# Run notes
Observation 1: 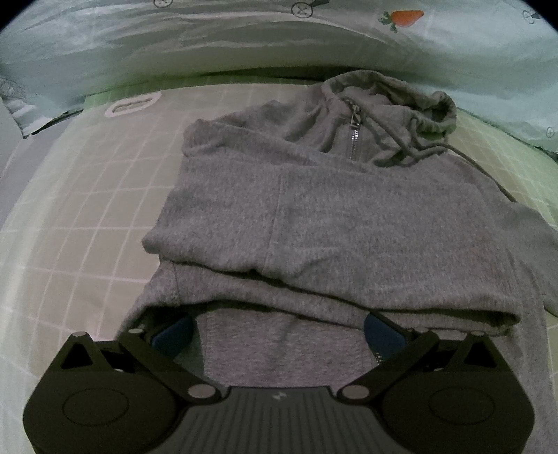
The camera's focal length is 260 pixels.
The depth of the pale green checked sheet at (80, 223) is 19 centimeters.
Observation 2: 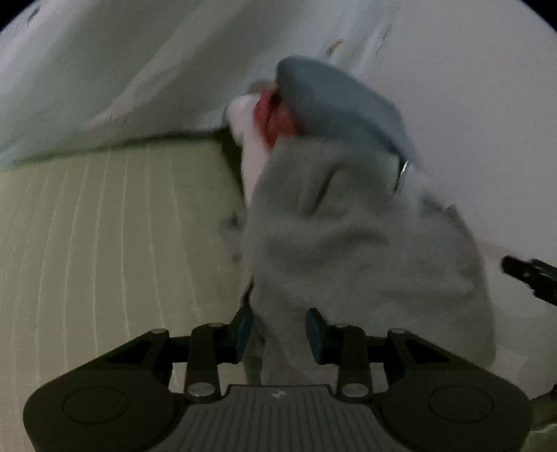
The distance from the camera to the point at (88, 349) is 19 centimeters.
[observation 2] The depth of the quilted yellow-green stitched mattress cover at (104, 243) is 27 centimeters.
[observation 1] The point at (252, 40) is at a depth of 27 centimeters.
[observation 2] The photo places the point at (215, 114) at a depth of 45 centimeters.
